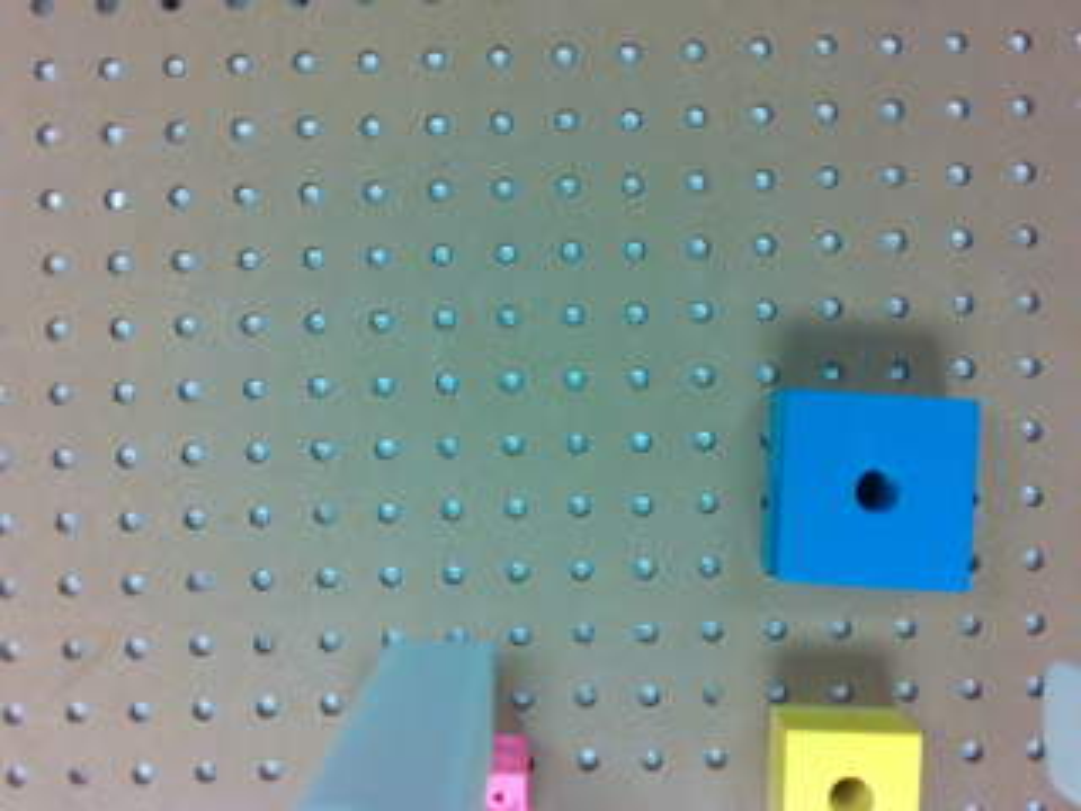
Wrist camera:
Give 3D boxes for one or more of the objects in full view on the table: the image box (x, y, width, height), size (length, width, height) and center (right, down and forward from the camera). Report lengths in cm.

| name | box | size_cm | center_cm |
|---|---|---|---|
| blue cube block | [763, 389, 217, 202] | [7.3, 7.0, 2.7] | [12.2, 3.1, 39.4] |

